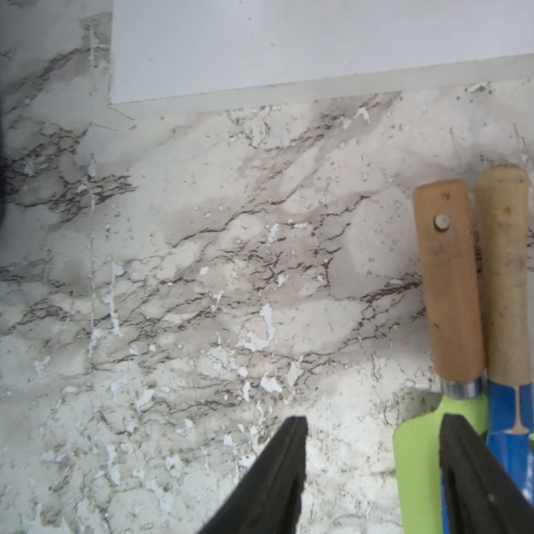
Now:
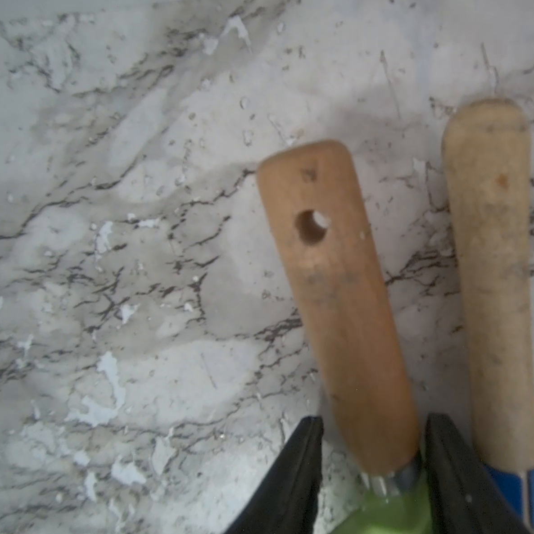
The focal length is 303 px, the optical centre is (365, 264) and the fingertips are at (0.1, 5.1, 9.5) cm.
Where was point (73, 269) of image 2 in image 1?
[252, 251]
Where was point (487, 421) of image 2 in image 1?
[495, 353]
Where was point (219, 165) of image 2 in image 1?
[346, 192]
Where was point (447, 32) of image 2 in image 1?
[492, 116]
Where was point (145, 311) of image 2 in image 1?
[293, 279]
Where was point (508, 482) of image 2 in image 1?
[506, 392]
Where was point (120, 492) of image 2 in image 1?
[265, 396]
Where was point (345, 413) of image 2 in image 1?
[442, 337]
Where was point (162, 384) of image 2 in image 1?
[299, 326]
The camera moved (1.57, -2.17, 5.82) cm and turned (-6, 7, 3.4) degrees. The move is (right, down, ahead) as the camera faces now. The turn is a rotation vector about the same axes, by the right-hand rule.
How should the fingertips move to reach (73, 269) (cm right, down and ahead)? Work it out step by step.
Match in image 1: (252, 251)
Lens distortion: small
Corrected for the turn = (252, 251) rotated by (6, -7, -3.4) degrees = (205, 226)
Parallax in x = 205 - 73 = 132 px
Pixels from centre = 205 - 365 = -160 px
Depth = (focal length * move right - pixels from centre * move ahead) / parallax = (303 * 1.57 - (-160) * 5.82) / 132 = (475.71 - (-931.2)) / 132 = 1406.91 / 132 = 10.7 cm
Right of the camera = (x - centre x) * depth / focal length = (73 - 365) * 10.7 / 303 = -10.3 cm
Down from the camera = (y - centre y) * depth / focal length = (269 - 264) * 10.7 / 303 = 0.2 cm
From the fingertips = (right, down, depth) - fingertips = (-10.3, 0.2, 10.7) - (0.1, 5.1, 9.5) = (-10.4, -4.9, 1.2) cm
If I closed now, would that point be between the fingertips? no
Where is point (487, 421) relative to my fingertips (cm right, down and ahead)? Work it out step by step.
Match in image 1: (495, 353)
Lens distortion: small
Corrected for the turn = (495, 353) rotated by (6, -7, -3.4) degrees = (454, 310)
Parallax in y = 310 - 421 = -111 px
Pixels from centre = 310 - 264 = 46 px
Depth = (focal length * move down - pixels from centre * move ahead) / parallax = (303 * (-2.17) - 46 * 5.82) / (-111) = (-657.51 - 267.72) / (-111) = -925.23 / (-111) = 8.3 cm
Right of the camera ~ 3.4 cm
Down from the camera ~ 4.0 cm
From the fingertips = (right, down, depth) - fingertips = (3.4, 4.0, 8.3) - (0.1, 5.1, 9.5) = (3.3, -1.1, -1.2) cm
If I closed now, would that point be between the fingertips? maybe
